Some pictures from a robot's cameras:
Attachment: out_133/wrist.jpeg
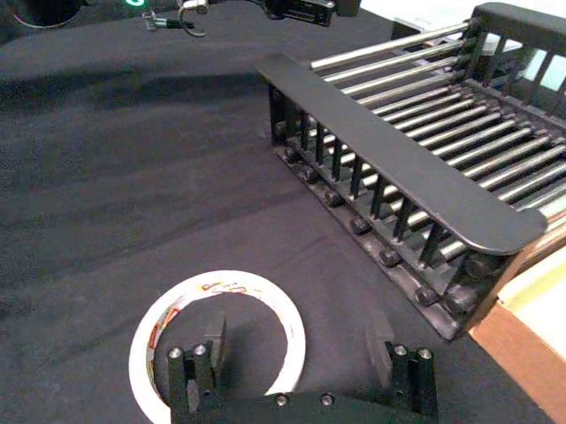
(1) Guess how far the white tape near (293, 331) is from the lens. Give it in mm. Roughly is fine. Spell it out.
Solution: One hundred eighty-seven millimetres
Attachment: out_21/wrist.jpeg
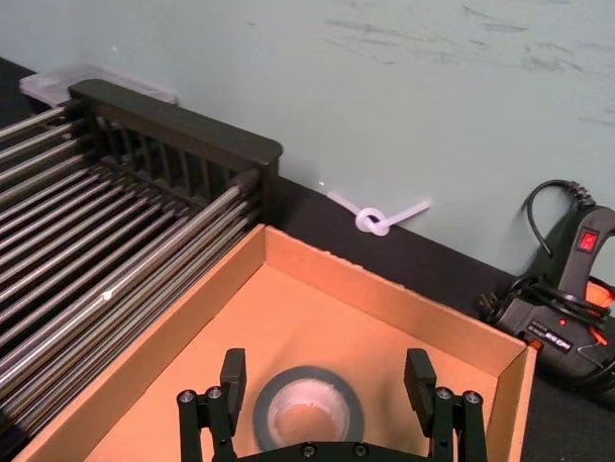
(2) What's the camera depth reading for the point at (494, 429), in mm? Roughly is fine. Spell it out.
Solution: Two hundred twenty-two millimetres
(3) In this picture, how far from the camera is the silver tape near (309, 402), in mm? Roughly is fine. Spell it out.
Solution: Two hundred thirty-five millimetres
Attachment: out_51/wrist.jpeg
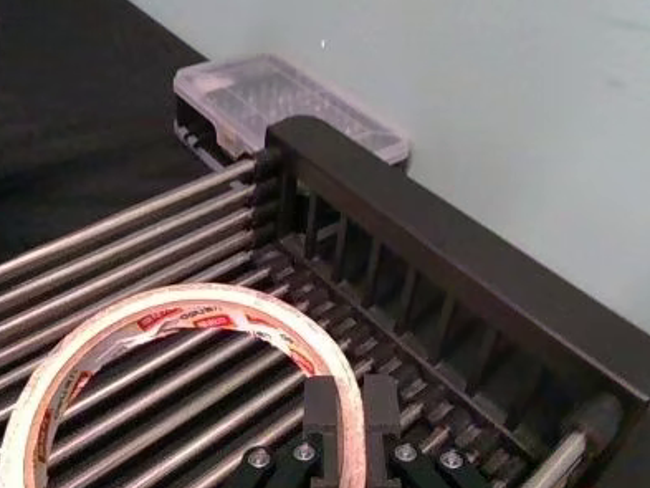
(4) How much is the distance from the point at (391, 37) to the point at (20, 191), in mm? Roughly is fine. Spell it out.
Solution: Two hundred fifty-eight millimetres
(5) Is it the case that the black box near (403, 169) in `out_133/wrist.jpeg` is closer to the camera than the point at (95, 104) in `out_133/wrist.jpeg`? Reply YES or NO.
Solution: YES
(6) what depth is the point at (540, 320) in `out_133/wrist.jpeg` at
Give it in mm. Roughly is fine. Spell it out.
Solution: One hundred ninety-seven millimetres
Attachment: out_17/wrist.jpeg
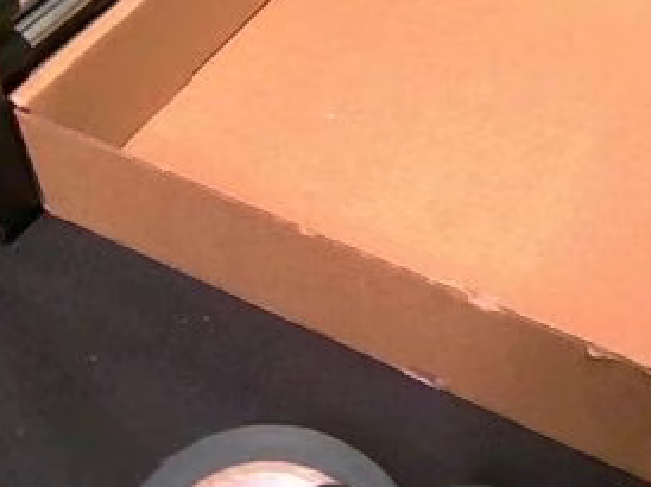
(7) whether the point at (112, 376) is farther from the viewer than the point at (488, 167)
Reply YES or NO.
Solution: NO
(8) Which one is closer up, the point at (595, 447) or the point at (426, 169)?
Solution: The point at (595, 447)
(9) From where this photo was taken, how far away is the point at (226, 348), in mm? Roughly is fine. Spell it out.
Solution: Two hundred thirty-three millimetres
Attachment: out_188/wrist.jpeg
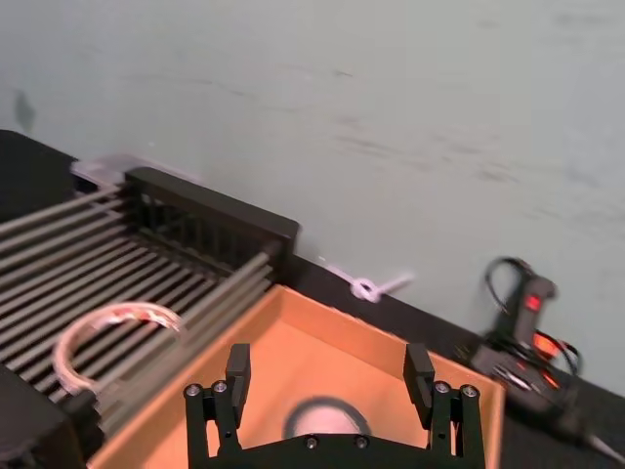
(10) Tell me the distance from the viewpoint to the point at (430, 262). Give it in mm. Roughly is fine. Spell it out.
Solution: Three hundred ninety-one millimetres
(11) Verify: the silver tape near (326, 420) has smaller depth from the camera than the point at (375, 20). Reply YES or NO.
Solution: YES
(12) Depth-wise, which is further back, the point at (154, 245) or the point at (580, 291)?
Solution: The point at (154, 245)
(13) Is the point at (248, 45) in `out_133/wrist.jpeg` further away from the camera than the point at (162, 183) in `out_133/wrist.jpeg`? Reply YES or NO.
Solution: YES
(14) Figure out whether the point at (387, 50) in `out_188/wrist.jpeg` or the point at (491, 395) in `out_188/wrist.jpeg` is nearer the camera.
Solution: The point at (491, 395) in `out_188/wrist.jpeg`
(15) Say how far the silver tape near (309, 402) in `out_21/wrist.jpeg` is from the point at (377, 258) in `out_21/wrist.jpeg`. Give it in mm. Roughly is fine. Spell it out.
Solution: One hundred forty-one millimetres
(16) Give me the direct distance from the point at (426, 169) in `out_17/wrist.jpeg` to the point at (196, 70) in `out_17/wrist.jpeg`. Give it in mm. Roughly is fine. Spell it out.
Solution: Eighty-four millimetres
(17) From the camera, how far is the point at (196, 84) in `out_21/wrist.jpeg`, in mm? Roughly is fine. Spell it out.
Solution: Four hundred twenty-two millimetres
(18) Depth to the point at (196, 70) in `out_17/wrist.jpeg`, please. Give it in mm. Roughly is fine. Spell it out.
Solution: Three hundred millimetres
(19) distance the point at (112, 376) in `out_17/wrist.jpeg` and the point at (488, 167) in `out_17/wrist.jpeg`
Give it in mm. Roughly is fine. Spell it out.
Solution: One hundred twenty-one millimetres
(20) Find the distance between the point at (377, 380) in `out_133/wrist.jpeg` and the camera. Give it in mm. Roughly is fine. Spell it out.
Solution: One hundred seventy-nine millimetres
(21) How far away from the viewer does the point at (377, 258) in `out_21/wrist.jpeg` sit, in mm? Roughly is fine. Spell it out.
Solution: Three hundred thirty-six millimetres
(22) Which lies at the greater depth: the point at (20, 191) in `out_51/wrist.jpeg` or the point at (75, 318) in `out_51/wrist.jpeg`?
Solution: The point at (20, 191) in `out_51/wrist.jpeg`
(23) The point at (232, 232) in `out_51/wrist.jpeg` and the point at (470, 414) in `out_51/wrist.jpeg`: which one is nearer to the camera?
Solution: The point at (470, 414) in `out_51/wrist.jpeg`
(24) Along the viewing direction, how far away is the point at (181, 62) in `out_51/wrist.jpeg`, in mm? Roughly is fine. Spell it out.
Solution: Five hundred seventy-six millimetres
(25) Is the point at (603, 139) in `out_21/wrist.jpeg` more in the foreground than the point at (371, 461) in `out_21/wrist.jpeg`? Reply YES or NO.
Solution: NO
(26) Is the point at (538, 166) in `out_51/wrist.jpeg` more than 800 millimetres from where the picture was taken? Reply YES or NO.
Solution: NO
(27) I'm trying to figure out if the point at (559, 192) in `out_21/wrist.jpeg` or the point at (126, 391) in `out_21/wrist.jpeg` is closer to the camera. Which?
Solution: The point at (126, 391) in `out_21/wrist.jpeg`
